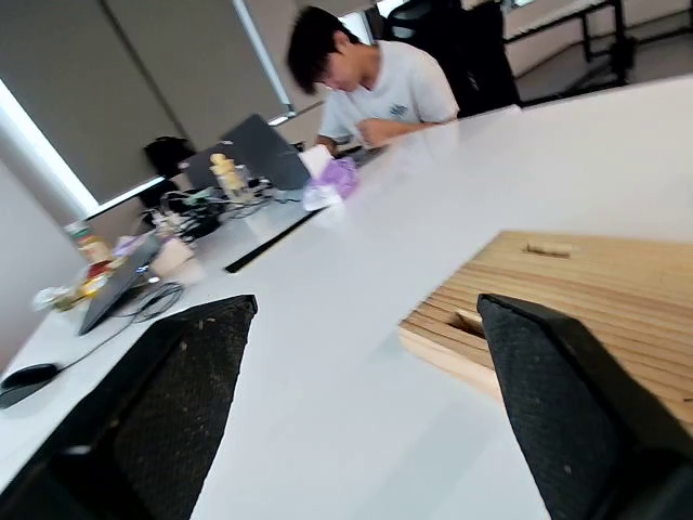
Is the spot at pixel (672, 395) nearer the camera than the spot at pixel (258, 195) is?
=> Yes.
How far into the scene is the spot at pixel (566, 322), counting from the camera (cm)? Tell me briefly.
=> 6.8 cm.
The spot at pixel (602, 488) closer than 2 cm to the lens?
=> No.
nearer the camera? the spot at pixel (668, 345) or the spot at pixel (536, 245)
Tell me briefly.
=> The spot at pixel (668, 345), by the look of it.
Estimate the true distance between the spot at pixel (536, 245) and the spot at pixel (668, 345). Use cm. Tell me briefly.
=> Straight line: 11.0 cm.
